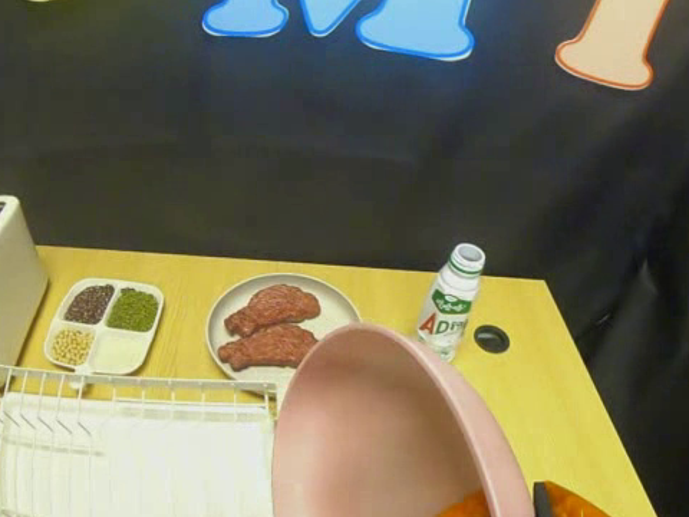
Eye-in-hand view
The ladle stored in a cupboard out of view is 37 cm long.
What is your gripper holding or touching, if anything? A pink bowl
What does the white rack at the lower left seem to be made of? It seems to be made of white-coated metal wire.
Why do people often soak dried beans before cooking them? Soaking softens the beans so that they cook faster.
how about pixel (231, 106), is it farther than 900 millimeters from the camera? no
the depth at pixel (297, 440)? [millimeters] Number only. 231
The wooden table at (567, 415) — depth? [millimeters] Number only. 525
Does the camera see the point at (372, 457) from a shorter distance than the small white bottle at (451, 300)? yes
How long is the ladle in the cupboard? 37 cm
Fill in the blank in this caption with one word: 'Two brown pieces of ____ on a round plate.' Meat
